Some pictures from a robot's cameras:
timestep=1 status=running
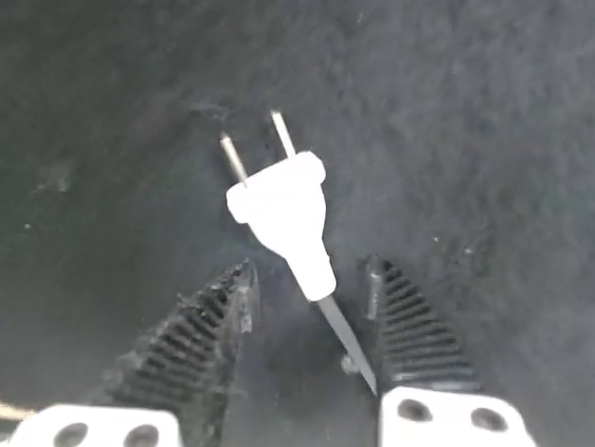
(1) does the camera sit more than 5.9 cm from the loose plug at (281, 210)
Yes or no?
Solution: yes
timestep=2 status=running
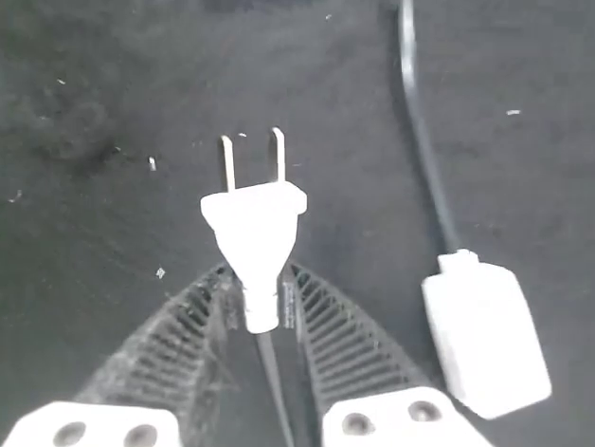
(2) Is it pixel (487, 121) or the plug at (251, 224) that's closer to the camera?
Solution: The closer one is the plug at (251, 224).
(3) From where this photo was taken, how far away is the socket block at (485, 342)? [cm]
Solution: It's roughly 15.1 cm from the lens.
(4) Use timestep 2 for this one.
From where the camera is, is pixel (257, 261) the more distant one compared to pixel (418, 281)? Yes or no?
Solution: no
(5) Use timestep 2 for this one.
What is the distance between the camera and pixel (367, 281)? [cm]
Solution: 16.7 cm, roughly.
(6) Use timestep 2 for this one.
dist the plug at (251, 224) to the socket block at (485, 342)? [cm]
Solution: 9.6 cm
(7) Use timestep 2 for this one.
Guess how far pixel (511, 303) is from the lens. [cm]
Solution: Pixel (511, 303) sits about 15.3 cm away.
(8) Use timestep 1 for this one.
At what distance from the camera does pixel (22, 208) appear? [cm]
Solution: Roughly 11.2 cm from the viewpoint.
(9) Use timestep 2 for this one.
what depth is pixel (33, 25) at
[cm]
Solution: I'd say 15.0 cm.
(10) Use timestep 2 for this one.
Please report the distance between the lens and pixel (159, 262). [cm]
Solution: Close to 15.7 cm.
